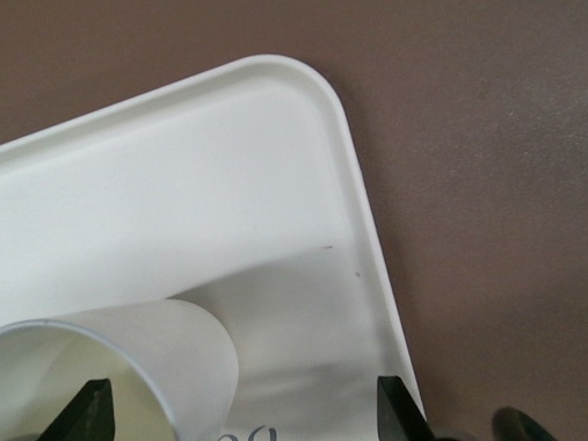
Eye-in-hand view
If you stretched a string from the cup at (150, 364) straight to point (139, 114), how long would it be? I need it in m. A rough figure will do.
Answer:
About 0.11 meters apart.
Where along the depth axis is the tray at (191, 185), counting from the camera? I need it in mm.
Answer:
Roughly 192 millimeters.
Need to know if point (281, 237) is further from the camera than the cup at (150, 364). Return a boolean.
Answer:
True
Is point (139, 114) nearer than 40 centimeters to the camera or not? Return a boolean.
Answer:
True
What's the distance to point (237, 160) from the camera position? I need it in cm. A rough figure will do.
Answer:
Depth: 19 centimeters.
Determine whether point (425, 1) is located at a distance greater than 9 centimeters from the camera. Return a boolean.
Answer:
True
